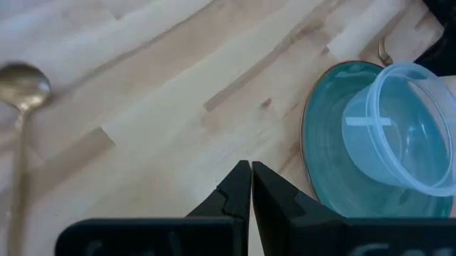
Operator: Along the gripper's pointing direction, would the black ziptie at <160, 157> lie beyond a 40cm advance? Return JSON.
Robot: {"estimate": null}
Operator: How far would my fingertips travel in a straight line to get to the plate at <328, 163>? I need it in cm. Round it. Return JSON.
Robot: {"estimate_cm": 21}
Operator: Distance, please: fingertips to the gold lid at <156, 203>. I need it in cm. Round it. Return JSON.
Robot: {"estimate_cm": null}
Operator: How far off is the gold spoon from the hand's fingertips? I need it in cm. Round it. Return JSON.
Robot: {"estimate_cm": 21}
